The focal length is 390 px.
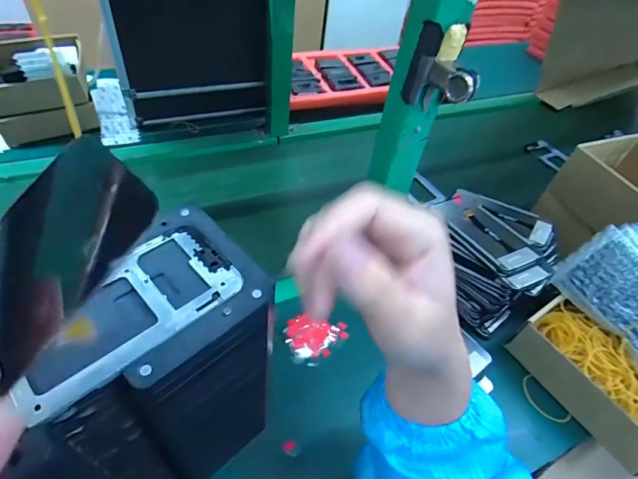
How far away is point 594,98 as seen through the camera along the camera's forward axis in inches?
43.92

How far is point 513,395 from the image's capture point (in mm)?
508

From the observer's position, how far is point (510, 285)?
1.625 feet

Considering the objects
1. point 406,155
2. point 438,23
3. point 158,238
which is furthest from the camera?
point 406,155

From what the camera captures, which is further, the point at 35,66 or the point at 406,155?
the point at 35,66

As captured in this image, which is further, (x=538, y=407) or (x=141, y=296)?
(x=538, y=407)

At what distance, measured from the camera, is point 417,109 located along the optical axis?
1.288ft

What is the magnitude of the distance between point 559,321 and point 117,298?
52.1 centimetres

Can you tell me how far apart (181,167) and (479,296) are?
0.572m

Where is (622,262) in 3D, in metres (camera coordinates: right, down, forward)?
(0.377, 0.029, 0.484)

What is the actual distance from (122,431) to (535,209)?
0.733 meters

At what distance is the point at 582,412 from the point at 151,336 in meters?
0.514

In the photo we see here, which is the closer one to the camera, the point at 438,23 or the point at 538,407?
the point at 438,23

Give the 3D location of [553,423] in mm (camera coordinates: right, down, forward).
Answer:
(295, 231, 488)

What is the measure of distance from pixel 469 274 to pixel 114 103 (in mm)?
799

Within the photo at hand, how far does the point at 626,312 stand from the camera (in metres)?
0.477

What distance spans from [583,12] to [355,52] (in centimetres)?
60.8

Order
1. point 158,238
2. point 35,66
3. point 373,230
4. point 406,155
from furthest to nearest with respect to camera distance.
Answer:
point 35,66
point 406,155
point 158,238
point 373,230

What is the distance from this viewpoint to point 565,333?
19.72 inches

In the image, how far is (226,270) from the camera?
0.883 feet

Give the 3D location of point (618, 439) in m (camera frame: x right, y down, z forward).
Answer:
(0.347, 0.232, 0.451)

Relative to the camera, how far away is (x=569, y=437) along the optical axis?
0.486 metres

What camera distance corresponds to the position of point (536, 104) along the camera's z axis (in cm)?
109.4
